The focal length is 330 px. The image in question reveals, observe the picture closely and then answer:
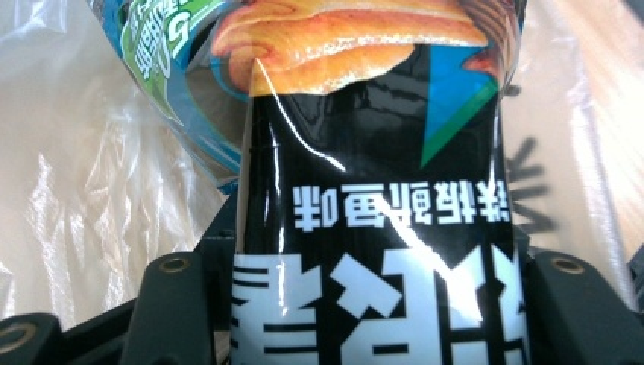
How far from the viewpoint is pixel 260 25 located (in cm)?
6.5

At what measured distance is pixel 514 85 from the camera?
0.182m

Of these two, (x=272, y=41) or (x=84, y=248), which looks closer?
(x=272, y=41)

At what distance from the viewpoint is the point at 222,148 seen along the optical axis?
3.76 inches

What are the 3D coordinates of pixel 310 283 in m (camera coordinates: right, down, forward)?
(-0.002, 0.018, 0.061)

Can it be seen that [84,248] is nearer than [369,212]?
No

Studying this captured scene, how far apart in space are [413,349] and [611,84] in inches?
12.90

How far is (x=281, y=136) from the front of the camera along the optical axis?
0.062m

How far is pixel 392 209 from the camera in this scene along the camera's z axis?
0.062 m

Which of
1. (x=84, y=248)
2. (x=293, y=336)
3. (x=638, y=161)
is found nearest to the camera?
(x=293, y=336)

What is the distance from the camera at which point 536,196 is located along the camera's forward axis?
168 millimetres

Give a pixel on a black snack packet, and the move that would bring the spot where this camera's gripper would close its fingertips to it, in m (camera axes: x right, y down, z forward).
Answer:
(378, 152), offset (0.002, -0.014, -0.050)

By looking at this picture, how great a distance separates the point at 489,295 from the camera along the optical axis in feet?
0.203

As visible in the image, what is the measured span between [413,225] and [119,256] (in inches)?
6.30

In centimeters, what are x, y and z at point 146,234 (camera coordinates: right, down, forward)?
(-9.1, 2.7, 17.1)

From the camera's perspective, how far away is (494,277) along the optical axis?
0.062 m

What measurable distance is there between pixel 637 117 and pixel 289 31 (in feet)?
1.105
